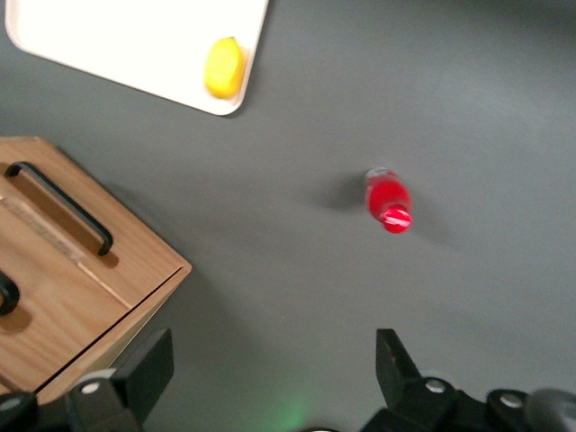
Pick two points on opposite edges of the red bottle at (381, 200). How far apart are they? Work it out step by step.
Real span ≈ 5.4 cm
Endpoints: (365, 200), (411, 200)
Apparent span = 411 − 365 = 46 px
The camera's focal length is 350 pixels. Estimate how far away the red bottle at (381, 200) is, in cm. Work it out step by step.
Distance from the camera = focal length × real span ÷ apparent span = 350 × 5.4 ÷ 46 = 41.1 cm
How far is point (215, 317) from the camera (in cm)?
64.3
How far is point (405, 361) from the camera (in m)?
0.112
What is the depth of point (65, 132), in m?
0.577
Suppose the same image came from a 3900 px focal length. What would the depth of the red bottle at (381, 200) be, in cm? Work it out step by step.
Distance from the camera = focal length × real span ÷ apparent span = 3900 × 5.4 ÷ 46 = 457.8 cm
